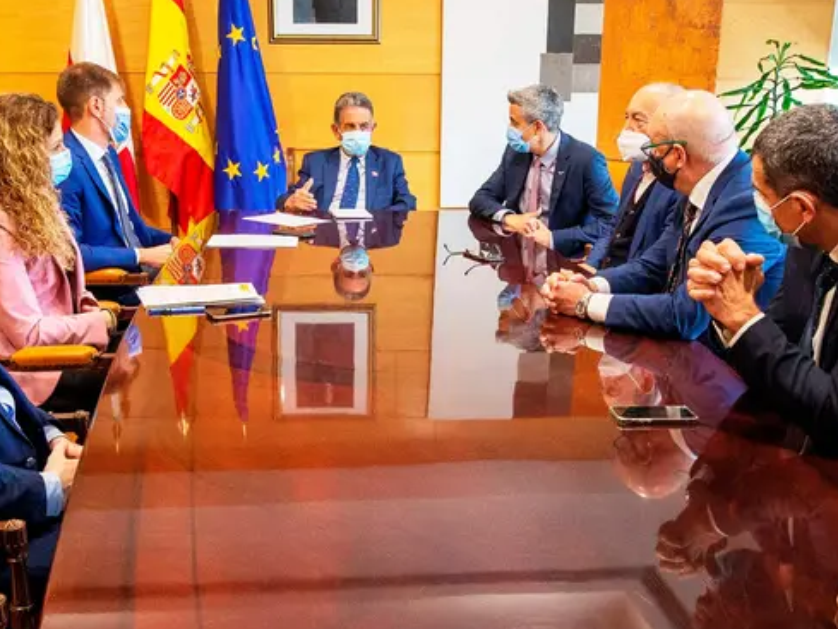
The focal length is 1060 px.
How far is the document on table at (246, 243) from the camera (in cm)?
376.0
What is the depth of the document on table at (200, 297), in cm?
272.5
